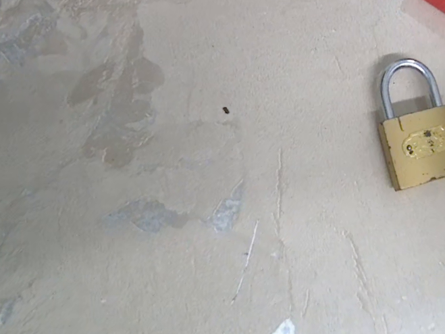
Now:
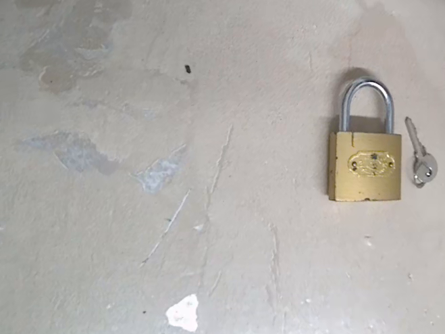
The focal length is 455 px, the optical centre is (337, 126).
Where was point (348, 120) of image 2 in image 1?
[391, 108]
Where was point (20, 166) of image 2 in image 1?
[106, 241]
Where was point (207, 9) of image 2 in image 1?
[229, 50]
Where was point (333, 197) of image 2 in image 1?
[398, 187]
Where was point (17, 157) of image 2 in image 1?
[101, 234]
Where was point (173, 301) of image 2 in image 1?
[270, 330]
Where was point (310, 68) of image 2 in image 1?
[341, 71]
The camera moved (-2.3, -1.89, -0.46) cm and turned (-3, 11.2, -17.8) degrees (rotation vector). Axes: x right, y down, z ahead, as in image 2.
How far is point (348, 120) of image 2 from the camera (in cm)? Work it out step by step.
In image 1: (391, 108)
Lens distortion: small
Corrected for the turn = (391, 108) rotated by (3, -11.2, 17.8) degrees = (310, 88)
Parallax in x = 310 - 348 = -38 px
Pixels from centre = 310 - 337 = -27 px
Depth = (focal length * move right - pixels from centre * move ahead) / parallax = (455 * (-2.3) - (-27) * (-0.46)) / (-38) = (-1046.5 - 12.42) / (-38) = -1058.92 / (-38) = 27.9 cm
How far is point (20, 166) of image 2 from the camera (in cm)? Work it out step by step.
In image 1: (106, 241)
Lens distortion: small, but non-square pixels can throw off triangulation
Depth: about 21.0 cm
